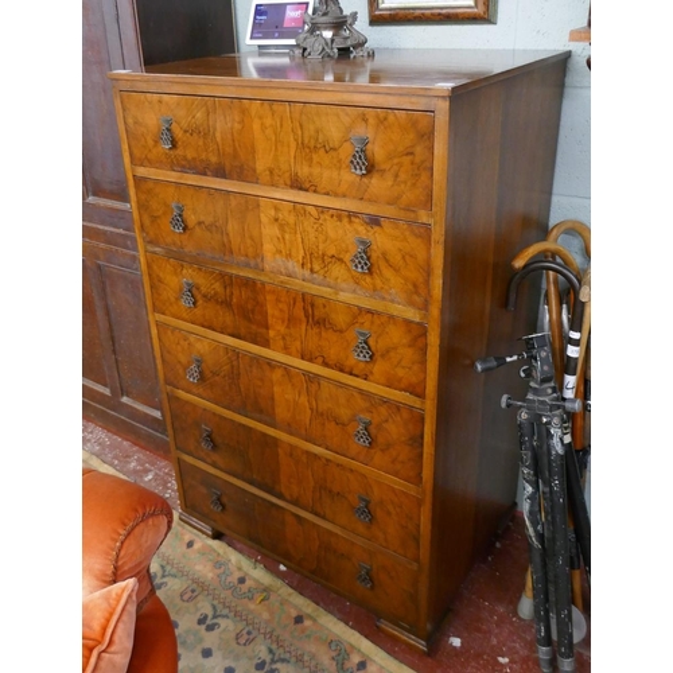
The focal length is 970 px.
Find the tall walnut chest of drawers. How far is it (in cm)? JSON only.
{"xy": [345, 300], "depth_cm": 195.9}
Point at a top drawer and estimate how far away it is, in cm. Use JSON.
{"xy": [286, 144], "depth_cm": 189.5}
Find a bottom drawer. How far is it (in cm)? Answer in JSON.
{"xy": [304, 544], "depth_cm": 236.4}
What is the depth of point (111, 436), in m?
3.161
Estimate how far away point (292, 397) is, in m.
2.168
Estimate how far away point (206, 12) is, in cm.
240.6
